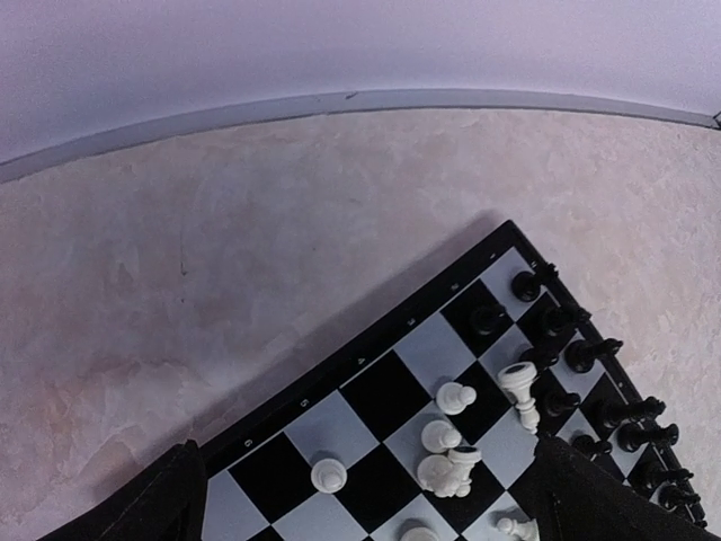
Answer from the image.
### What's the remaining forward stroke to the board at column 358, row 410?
~0.067 m

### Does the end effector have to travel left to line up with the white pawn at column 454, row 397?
no

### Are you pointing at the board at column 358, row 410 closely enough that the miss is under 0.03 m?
no

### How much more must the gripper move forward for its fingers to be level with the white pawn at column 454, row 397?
~0.068 m

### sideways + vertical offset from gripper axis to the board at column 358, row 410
left: 0.002 m, down: 0.047 m

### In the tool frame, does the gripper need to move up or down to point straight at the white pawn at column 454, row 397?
down

